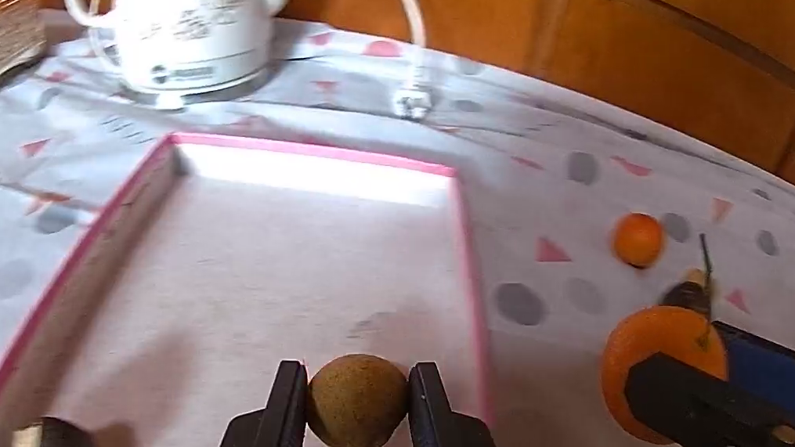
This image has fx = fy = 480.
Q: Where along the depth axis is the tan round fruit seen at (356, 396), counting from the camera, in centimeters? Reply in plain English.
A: Measured from the camera, the tan round fruit seen at (356, 396) is 10.9 centimeters away.
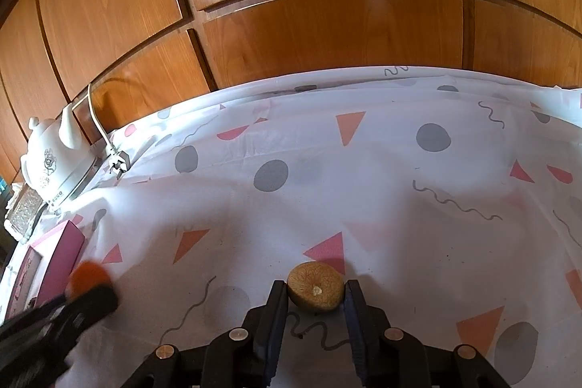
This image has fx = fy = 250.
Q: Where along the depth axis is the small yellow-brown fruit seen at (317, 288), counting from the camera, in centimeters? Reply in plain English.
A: Measured from the camera, the small yellow-brown fruit seen at (317, 288) is 11.3 centimeters away.
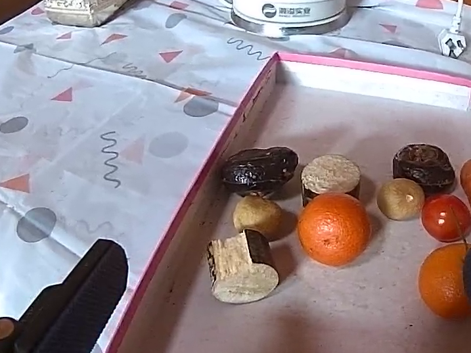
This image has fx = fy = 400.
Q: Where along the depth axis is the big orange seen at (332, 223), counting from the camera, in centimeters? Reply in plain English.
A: Measured from the camera, the big orange seen at (332, 223) is 19.8 centimeters away.
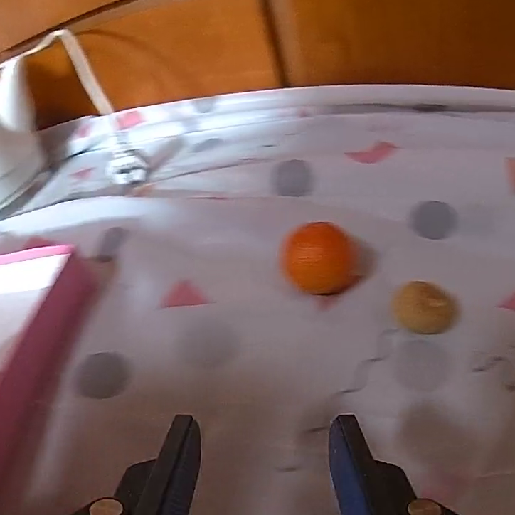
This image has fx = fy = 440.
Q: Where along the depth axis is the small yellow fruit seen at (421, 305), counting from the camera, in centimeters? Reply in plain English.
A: Measured from the camera, the small yellow fruit seen at (421, 305) is 19.4 centimeters away.
